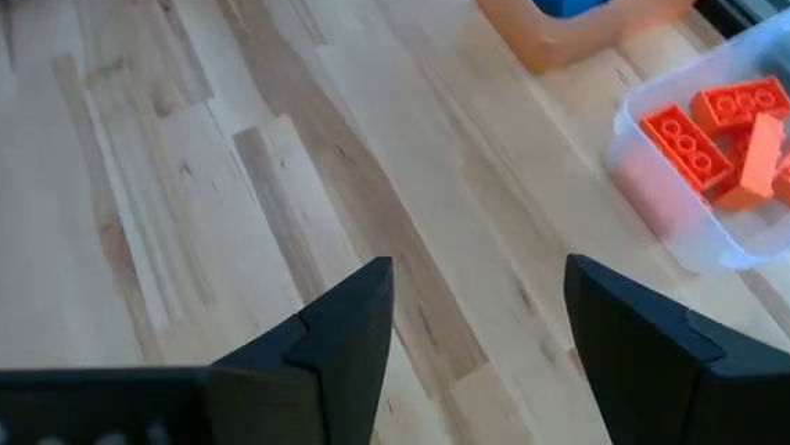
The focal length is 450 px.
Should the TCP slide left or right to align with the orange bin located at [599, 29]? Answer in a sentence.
The side of the gripper that the orange bin located at [599, 29] is on is the right.
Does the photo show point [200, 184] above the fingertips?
Yes.
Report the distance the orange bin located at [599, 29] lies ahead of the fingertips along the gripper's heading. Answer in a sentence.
For the fingertips to be even with the orange bin located at [599, 29], the arm must advance 10.5 in.
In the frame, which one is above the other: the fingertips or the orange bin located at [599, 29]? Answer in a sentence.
In the frame, the orange bin located at [599, 29] is above the fingertips.
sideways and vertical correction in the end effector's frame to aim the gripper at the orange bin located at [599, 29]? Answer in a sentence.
Move the gripper 4.2 in to the right and 2.2 in up.
